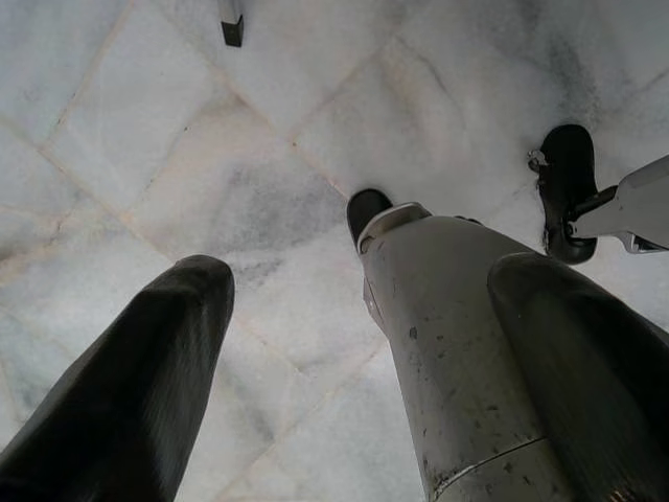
<question>In the actual world, pixel 94,230 is how far from pixel 99,51?</question>
<answer>24.4 centimetres</answer>
<question>Do you think pixel 613,332 or pixel 290,111 is closer to the camera?</question>
<answer>pixel 613,332</answer>
<question>I'm trying to figure out if pixel 342,439 or pixel 99,51 is closer to the camera. Which?</question>
<answer>pixel 99,51</answer>
<question>please estimate depth for pixel 417,135</question>
<answer>57.5 centimetres</answer>
